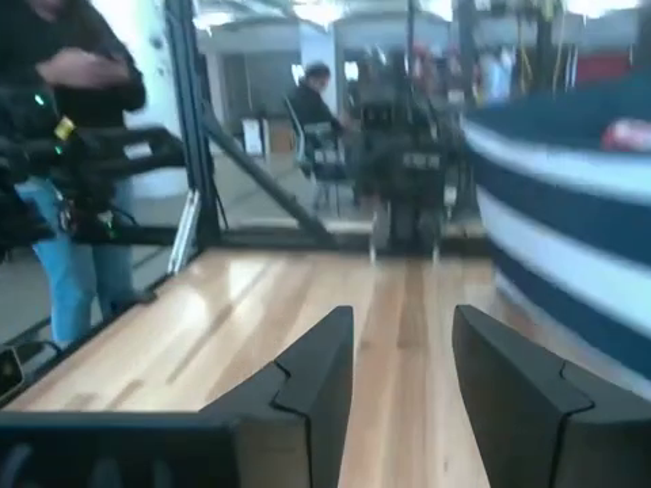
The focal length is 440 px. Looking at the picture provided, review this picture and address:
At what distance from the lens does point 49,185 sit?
852mm

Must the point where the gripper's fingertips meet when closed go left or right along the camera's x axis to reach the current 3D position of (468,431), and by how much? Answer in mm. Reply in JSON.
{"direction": "right", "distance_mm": 105}

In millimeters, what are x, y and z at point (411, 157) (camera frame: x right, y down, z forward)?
(113, -112, 569)

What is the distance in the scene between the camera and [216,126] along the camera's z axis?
0.770 meters

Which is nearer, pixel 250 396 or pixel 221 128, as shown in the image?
pixel 250 396

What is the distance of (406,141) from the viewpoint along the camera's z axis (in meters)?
0.564

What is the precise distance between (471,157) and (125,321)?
49.0 centimetres

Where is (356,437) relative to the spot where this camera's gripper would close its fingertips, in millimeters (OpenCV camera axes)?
(7, 147, 270)

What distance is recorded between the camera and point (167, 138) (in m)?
0.961

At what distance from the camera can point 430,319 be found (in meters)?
0.555

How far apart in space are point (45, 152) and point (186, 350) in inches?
20.66

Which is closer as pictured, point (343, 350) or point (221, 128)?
point (343, 350)

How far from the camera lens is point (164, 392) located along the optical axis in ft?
1.485

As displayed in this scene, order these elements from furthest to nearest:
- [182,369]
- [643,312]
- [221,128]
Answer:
[221,128]
[182,369]
[643,312]

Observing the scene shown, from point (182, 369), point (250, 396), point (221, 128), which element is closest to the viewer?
point (250, 396)

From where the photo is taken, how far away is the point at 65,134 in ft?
2.772

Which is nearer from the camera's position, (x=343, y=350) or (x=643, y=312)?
(x=343, y=350)

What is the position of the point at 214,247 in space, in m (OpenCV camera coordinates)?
(-0.204, 0.007, 0.849)

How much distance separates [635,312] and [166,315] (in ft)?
1.772

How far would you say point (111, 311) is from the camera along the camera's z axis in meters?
0.629

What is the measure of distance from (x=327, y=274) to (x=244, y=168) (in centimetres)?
24.4

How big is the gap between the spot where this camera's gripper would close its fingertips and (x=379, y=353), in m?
0.400

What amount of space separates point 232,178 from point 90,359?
402 mm

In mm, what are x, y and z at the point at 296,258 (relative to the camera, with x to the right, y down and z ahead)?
(-48, 25, 775)

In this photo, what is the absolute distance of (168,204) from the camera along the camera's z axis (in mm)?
916

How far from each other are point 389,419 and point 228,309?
293 mm

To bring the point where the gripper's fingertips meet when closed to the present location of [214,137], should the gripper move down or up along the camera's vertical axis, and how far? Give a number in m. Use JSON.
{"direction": "up", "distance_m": 0.201}
